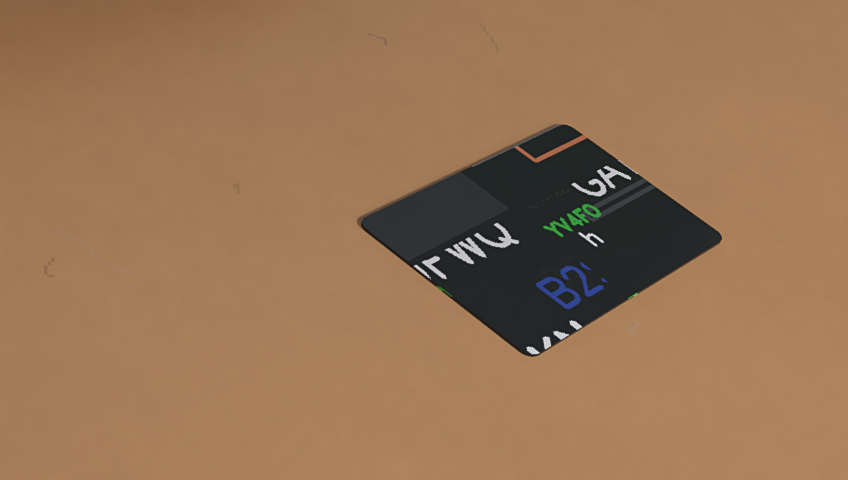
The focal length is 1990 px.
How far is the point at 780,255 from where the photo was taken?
508 millimetres

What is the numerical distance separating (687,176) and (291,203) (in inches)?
4.63

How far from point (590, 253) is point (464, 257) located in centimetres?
3.5

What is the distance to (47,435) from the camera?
1.250 feet

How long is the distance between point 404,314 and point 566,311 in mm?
41

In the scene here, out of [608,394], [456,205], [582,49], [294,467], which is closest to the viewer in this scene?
[294,467]

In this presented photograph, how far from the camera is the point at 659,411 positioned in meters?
0.443

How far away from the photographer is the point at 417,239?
0.465 meters

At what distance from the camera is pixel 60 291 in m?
0.415

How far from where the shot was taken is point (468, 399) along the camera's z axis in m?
0.427

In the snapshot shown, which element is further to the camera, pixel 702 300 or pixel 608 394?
pixel 702 300

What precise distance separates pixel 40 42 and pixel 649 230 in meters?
0.157

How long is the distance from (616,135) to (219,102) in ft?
0.361

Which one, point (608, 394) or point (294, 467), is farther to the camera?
point (608, 394)

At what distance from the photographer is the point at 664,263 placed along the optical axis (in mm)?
488

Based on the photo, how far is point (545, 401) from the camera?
43.4cm

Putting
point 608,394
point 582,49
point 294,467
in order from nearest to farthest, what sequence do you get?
point 294,467, point 608,394, point 582,49

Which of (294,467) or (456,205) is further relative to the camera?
(456,205)

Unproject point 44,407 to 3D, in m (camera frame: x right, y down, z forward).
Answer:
(-0.074, 0.032, 0.387)

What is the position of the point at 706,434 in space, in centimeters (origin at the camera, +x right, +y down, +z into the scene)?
(6.3, 4.3, 44.2)

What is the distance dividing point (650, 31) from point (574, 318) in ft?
0.487

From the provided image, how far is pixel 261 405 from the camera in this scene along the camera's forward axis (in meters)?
0.406

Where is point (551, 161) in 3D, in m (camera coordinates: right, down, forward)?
(0.033, -0.020, 0.509)
